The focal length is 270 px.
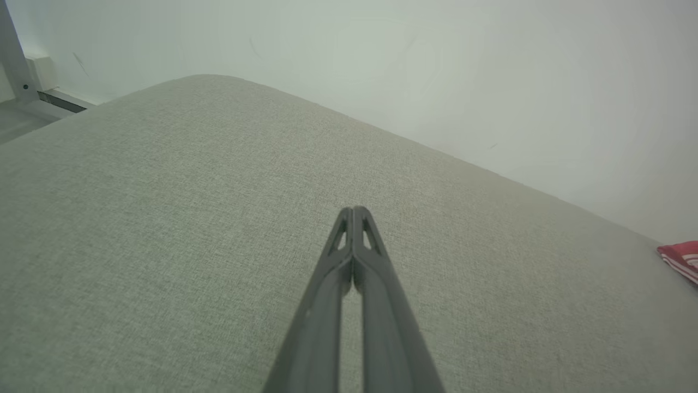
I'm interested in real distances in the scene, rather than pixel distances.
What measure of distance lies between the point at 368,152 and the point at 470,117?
37.6 centimetres

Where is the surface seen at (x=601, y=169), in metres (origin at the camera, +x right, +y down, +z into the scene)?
(0.612, -0.093, 0.611)

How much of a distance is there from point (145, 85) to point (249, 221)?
27.64 inches

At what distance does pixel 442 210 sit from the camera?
29.8 cm

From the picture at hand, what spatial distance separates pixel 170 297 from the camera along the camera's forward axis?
161 mm

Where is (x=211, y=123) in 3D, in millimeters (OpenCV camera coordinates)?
(-159, -98, 303)

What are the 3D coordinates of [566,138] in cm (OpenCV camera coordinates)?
(50.1, -16.0, 58.7)

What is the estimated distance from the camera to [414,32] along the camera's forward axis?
52.2 cm

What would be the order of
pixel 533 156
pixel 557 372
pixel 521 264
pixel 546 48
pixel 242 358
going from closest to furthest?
1. pixel 242 358
2. pixel 557 372
3. pixel 521 264
4. pixel 546 48
5. pixel 533 156

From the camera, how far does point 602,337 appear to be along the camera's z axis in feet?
0.779

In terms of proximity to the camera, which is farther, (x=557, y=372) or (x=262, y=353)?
(x=557, y=372)

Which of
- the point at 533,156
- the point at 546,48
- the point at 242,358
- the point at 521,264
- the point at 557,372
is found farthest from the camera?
the point at 533,156

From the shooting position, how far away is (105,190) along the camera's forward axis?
198 millimetres

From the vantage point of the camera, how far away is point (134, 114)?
28.5cm

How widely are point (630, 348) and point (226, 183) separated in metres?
0.418

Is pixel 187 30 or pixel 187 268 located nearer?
pixel 187 268

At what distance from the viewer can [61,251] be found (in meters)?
0.156

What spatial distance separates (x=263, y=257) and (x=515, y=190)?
1.356 ft

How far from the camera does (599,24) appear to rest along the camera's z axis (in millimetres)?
459

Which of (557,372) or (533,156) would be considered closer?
(557,372)

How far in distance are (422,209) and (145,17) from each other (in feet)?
2.444

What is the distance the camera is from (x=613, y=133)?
56.2 centimetres

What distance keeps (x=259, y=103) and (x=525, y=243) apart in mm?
394
